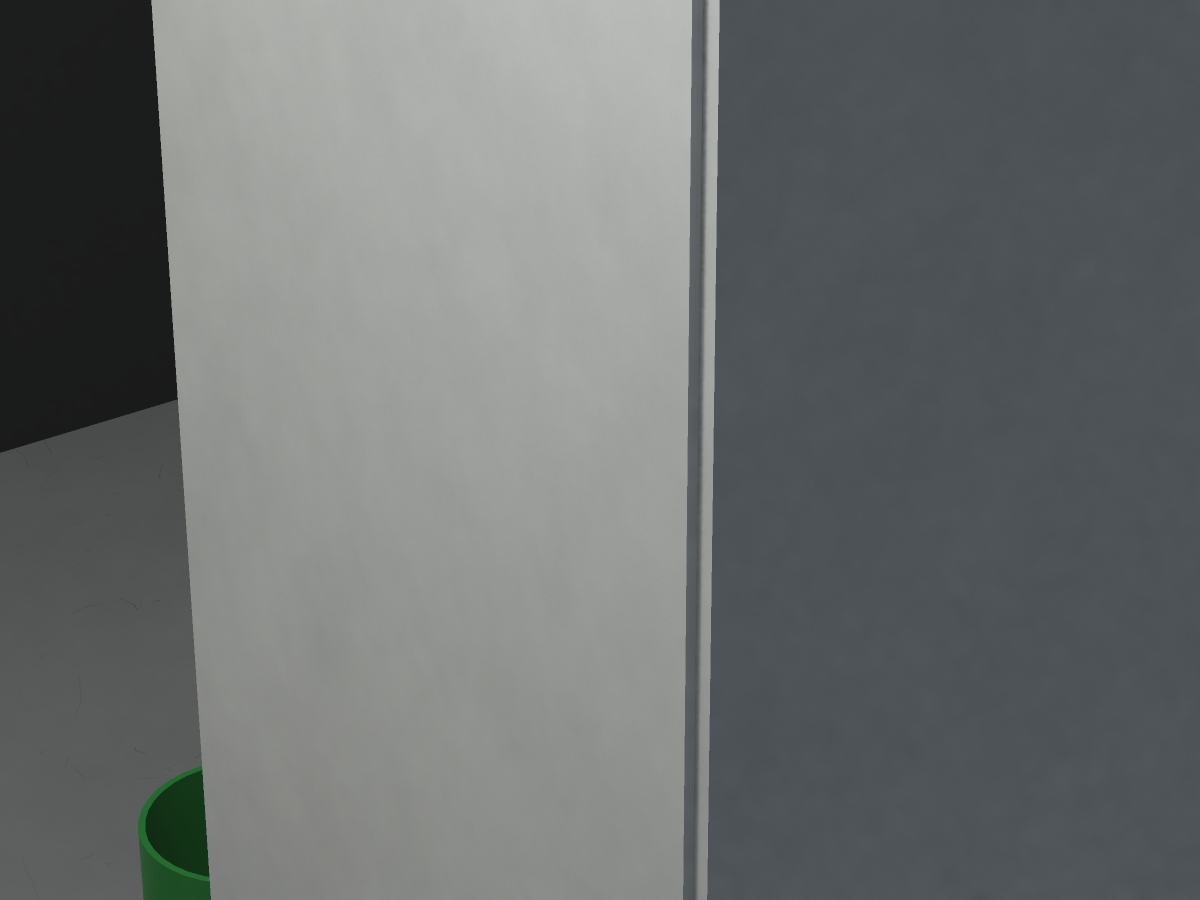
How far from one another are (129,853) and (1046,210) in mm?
784

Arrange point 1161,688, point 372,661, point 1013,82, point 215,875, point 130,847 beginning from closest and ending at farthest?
point 1013,82
point 1161,688
point 372,661
point 215,875
point 130,847

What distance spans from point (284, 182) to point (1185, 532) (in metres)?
0.32

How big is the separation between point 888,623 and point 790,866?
0.271 feet

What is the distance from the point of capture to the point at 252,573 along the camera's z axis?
4.536ft

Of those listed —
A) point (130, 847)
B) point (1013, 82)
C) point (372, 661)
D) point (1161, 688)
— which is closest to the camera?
point (1013, 82)

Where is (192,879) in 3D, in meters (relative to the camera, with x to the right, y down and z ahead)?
(-0.168, 0.177, 1.584)

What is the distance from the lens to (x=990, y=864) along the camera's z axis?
1206 mm

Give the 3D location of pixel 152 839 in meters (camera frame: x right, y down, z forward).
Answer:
(-0.190, 0.166, 1.635)

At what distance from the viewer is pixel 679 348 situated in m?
1.06

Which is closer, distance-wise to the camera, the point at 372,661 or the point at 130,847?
the point at 372,661

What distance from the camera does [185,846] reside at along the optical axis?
166.2cm

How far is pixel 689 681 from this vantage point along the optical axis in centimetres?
111.2

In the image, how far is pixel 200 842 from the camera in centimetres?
166.7

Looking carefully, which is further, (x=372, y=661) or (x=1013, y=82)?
(x=372, y=661)

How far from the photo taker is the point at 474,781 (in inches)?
49.65

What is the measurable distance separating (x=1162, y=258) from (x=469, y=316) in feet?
0.69

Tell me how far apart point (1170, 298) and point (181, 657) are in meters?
0.86

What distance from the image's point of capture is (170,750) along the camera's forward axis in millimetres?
1826

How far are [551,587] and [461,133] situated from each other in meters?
0.14

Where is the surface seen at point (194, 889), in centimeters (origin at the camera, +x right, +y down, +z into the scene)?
(-16.7, 18.1, 158.6)

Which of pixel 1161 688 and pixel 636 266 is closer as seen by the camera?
pixel 636 266

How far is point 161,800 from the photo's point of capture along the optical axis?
1637 millimetres
